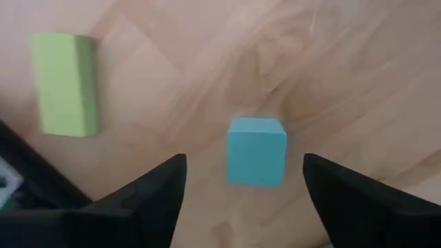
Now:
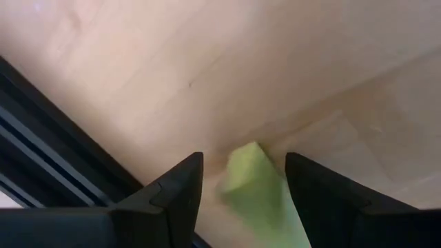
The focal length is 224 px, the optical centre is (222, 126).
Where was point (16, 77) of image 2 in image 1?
out of view
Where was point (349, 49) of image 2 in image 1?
out of view
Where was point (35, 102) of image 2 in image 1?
out of view
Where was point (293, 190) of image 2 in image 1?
on the gripper
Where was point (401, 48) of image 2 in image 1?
out of view
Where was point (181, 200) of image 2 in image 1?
on the gripper
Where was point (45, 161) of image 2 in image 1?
out of view
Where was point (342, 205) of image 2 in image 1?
on the gripper
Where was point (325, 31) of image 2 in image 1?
out of view
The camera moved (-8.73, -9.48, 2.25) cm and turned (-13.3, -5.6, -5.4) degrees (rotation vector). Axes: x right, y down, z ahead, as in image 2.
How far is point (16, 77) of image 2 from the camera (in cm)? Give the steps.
In image 1: out of view, so can't triangulate
Estimated depth ≈ 11.9 cm
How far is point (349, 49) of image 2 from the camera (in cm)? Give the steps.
In image 1: out of view, so can't triangulate
Estimated depth ≈ 8.2 cm
